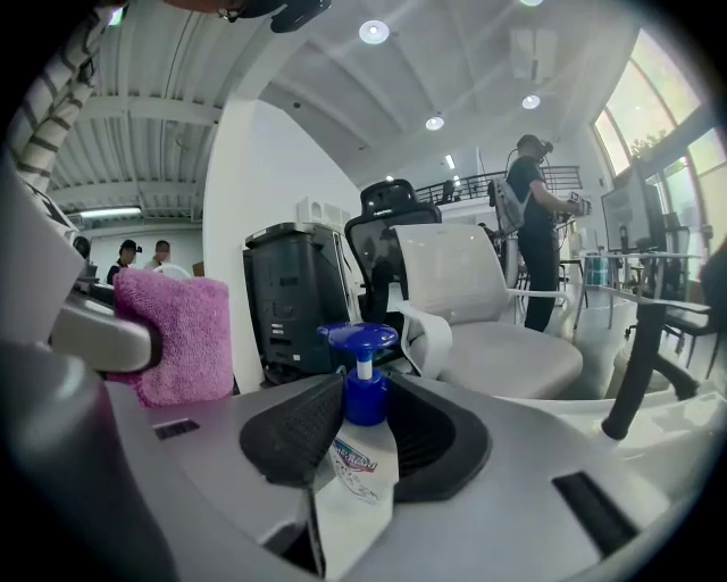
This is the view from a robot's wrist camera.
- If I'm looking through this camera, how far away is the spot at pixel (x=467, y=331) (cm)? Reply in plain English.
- It's roughly 59.3 centimeters from the lens.
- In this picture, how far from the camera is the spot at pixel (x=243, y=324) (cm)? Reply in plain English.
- Estimated at 100.2 centimeters.
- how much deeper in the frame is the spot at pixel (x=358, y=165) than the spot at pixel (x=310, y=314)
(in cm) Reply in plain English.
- 445.6 centimeters.
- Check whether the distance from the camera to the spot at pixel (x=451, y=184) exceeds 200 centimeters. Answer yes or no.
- yes
